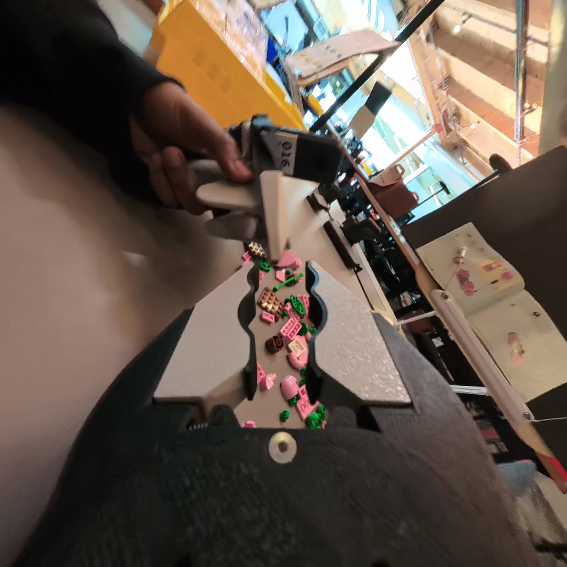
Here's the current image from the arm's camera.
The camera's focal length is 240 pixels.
[INFO] point (425, 205) to point (364, 405) straight line (centimetres): 591.2
[INFO] deeper object, point (433, 353) vs point (321, 57): point (433, 353)
[INFO] point (14, 235) → point (433, 353) length (centimetres): 227.7
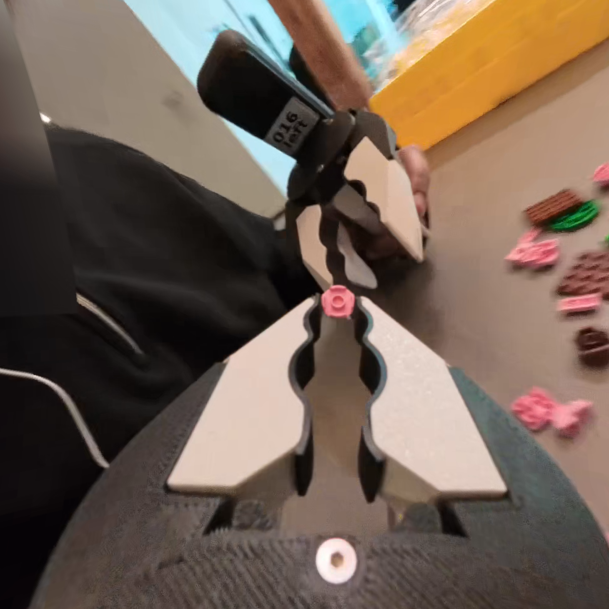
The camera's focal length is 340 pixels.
[INFO] point (505, 270) to point (255, 434) straight line (centimetres): 22.0
[INFO] deeper object, point (121, 351) vs point (255, 434): point (121, 351)
[INFO] point (188, 224) → point (56, 76) length (centimetres): 431.8
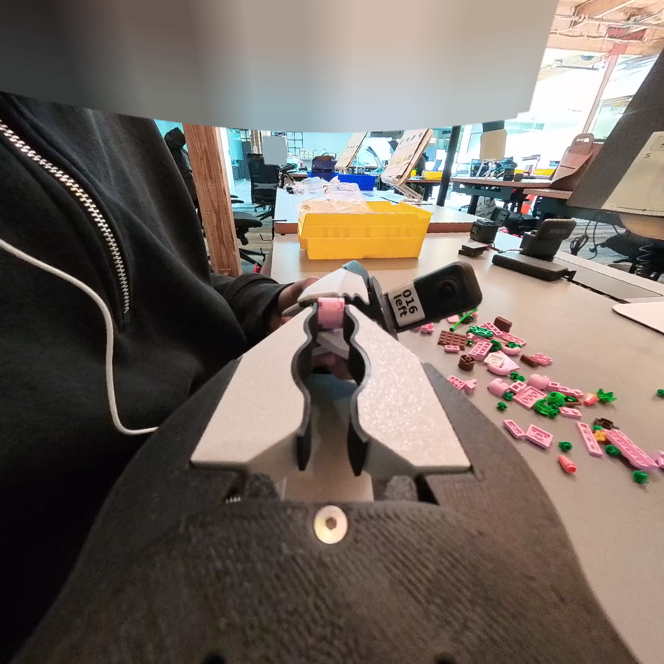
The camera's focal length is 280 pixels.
[INFO] point (443, 660) to point (288, 194) straight line (centimetres): 172.9
[INFO] deeper object, point (288, 194) vs point (605, 656): point (288, 194)
[INFO] point (232, 250) → point (376, 623) length (centimetres): 214.5
